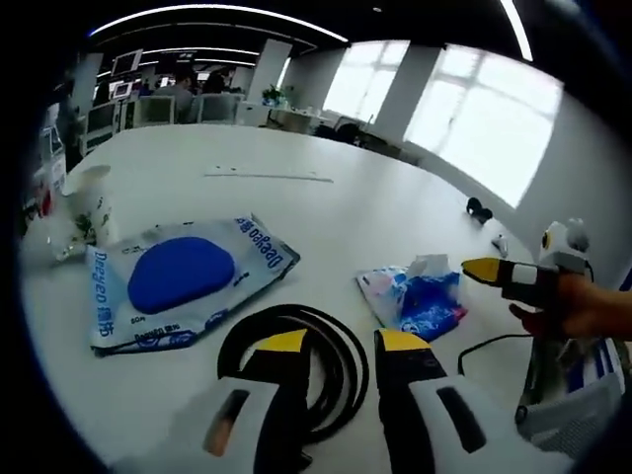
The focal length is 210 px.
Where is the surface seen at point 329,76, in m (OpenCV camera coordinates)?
(-0.159, -3.719, 3.554)

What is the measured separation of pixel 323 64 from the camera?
3638 mm

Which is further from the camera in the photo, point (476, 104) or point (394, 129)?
point (394, 129)

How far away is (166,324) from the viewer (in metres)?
0.112

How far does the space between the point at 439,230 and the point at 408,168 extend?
0.854 m

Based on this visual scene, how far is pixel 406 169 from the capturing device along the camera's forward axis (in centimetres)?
113.7

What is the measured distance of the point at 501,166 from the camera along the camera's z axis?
1616mm

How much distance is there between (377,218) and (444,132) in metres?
2.493

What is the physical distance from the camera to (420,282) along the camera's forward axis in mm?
199

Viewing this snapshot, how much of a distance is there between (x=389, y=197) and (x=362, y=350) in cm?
46.1

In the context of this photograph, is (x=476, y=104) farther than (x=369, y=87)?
No

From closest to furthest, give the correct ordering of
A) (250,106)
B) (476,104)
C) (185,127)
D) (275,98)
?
(185,127)
(476,104)
(250,106)
(275,98)

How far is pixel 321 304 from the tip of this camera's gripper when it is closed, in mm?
74

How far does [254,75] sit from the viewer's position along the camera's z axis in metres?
3.608

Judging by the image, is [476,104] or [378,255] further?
[476,104]

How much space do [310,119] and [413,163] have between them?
67.38 inches

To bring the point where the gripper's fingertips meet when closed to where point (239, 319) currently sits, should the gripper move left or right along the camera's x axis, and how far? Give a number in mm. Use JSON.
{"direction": "left", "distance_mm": 77}

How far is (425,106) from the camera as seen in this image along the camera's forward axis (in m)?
2.196

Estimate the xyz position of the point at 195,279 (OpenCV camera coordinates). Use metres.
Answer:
(-0.122, 0.031, 0.149)

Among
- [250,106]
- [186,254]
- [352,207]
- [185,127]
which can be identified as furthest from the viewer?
[250,106]

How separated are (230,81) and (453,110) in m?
5.278

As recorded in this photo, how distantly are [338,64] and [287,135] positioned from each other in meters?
4.238

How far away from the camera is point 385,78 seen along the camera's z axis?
8.435 feet

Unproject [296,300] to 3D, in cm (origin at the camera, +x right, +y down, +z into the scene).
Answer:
(-3.7, 5.4, 19.0)

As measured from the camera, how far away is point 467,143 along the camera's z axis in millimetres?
1886

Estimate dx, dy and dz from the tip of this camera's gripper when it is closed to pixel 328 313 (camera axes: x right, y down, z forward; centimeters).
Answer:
(-0.5, 1.6, 6.6)

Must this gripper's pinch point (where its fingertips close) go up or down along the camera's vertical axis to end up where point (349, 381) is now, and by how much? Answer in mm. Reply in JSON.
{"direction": "down", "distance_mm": 54}
